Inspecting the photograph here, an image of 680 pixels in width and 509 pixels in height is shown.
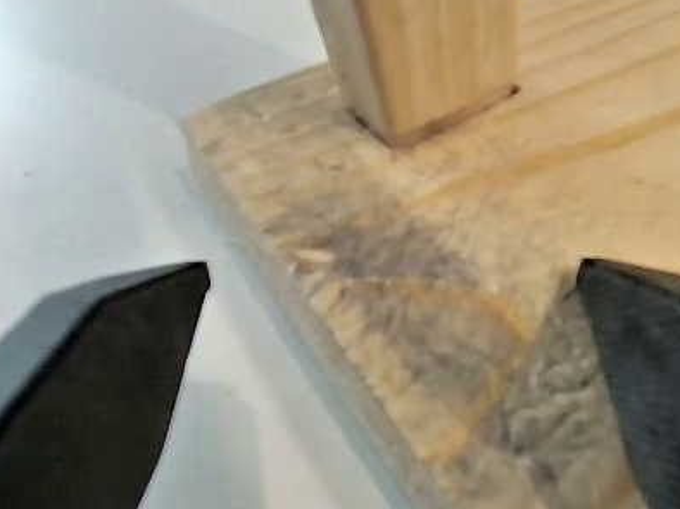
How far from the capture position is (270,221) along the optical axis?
0.110 m

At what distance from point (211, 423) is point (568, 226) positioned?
8.3cm

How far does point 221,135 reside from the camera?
12.7 centimetres

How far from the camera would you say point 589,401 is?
8.7 centimetres

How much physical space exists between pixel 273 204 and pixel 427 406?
0.174ft

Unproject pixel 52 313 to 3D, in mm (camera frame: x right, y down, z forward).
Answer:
(-37, 8, 71)

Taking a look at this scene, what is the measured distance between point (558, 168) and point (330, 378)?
6.8cm

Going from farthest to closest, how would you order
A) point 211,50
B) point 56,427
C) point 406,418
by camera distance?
point 211,50 > point 406,418 > point 56,427

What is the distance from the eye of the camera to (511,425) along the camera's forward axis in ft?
0.278

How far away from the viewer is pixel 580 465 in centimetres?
8.1

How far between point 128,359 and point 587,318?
0.078m

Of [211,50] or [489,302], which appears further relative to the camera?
[211,50]

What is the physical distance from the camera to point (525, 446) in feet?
0.272

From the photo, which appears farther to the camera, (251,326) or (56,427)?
(251,326)

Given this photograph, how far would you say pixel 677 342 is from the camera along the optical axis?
6.7 cm

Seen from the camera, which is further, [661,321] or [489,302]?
[489,302]

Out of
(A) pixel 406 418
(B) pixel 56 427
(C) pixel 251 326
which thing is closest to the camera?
(B) pixel 56 427

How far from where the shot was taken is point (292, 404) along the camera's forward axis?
0.109 meters

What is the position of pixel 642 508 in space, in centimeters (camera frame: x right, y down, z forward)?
(4.6, 3.9, 7.6)

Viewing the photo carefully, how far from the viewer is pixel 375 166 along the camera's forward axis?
118mm

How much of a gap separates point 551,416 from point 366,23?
0.085 meters

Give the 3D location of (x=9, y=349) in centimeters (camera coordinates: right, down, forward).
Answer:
(-3.9, 1.1, 6.5)

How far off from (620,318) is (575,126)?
57 millimetres
